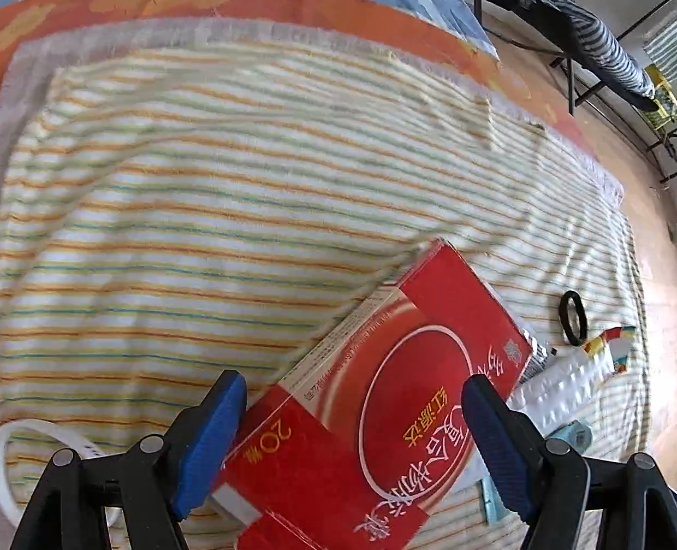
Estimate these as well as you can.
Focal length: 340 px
How far back from the point at (158, 162) is the point at (590, 335) along the optical axis? Measure in millimetres.
Answer: 85
From the camera's viewpoint, is the point at (119, 158) closer in than the point at (501, 55)?
Answer: yes
how far away is the point at (511, 61) from the camera in this shot
Measure in millimetres.
Answer: 1058
Which one is more distant from the lens: the point at (496, 42) or the point at (153, 155)?
Answer: point at (496, 42)
